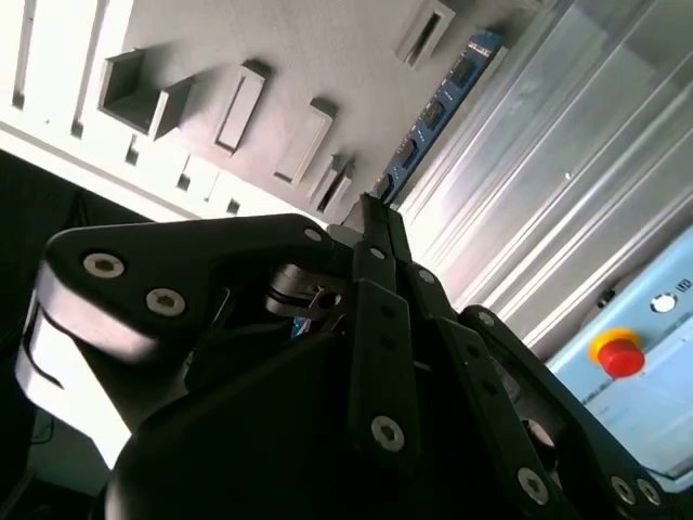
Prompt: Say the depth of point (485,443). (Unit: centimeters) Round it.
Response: 7 centimetres

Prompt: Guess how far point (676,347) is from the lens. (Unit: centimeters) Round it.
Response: 33 centimetres

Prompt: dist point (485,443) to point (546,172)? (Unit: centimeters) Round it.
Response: 27 centimetres

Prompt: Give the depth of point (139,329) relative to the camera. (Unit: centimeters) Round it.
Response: 7 centimetres

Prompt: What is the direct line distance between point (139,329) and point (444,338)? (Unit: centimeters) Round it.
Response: 6 centimetres

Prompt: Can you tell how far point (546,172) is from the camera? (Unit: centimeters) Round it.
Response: 30 centimetres

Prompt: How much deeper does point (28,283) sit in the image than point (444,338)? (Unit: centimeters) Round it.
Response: 130 centimetres

